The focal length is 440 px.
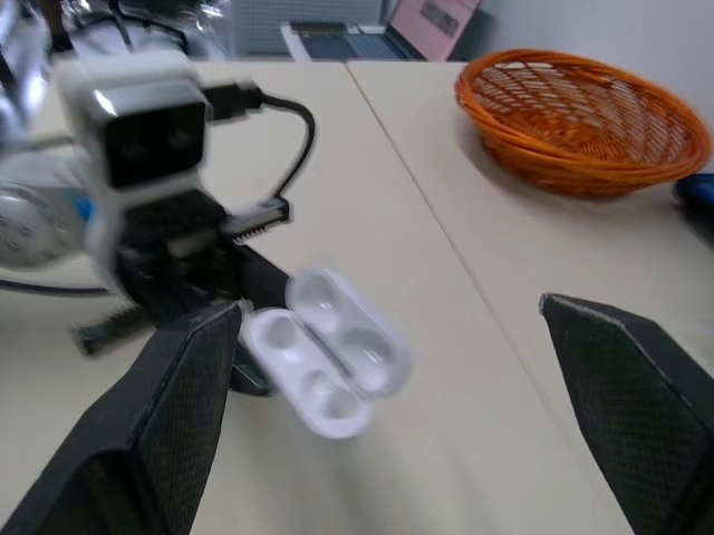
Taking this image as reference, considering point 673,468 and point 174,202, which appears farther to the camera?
point 174,202

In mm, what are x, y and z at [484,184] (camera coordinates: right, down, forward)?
(143, -97, 498)

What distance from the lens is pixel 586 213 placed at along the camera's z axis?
1.594 feet

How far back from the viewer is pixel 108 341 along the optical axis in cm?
20.2

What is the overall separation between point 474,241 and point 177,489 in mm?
394

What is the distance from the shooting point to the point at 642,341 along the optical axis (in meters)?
0.071

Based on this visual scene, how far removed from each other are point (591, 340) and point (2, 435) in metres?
0.309

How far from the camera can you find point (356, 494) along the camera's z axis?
255 mm

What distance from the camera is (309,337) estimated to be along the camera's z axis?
6.15 inches

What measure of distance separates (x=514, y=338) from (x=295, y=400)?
25.9 centimetres

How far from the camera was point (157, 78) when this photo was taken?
17.7cm

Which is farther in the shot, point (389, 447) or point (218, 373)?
point (389, 447)

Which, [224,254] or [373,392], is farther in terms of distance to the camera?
[224,254]

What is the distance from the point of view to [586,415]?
0.280 ft

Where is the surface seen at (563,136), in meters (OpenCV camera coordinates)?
(0.272, -0.177, 0.578)

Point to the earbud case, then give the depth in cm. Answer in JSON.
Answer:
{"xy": [325, 362], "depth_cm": 15.1}

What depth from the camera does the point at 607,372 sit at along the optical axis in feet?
0.257

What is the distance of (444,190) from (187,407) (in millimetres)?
442
